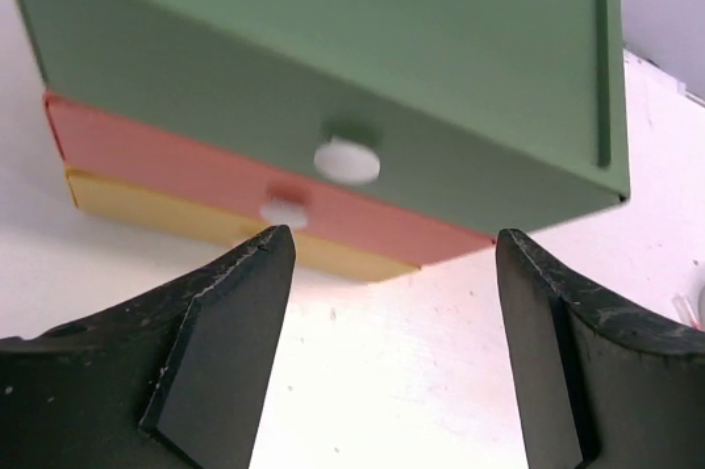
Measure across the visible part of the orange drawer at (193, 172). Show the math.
Real size ≈ 17.9 cm
Endpoints: (53, 127), (452, 257)
Apparent size = sqrt((452 - 53)^2 + (257 - 127)^2) = 420 px
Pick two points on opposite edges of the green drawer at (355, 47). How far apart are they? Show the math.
Real size ≈ 19.2 cm
Endpoints: (34, 47), (620, 47)
Apparent size = 620 - 34 = 586 px
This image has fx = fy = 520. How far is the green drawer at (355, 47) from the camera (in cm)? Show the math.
Depth = focal length * real size / apparent size = 520 * 19.2 / 586 = 17.0 cm
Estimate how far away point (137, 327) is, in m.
0.075
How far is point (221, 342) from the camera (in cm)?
9.6
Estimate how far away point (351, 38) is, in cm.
14.3
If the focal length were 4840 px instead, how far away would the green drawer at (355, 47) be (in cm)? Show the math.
Depth = focal length * real size / apparent size = 4840 * 19.2 / 586 = 158.6 cm
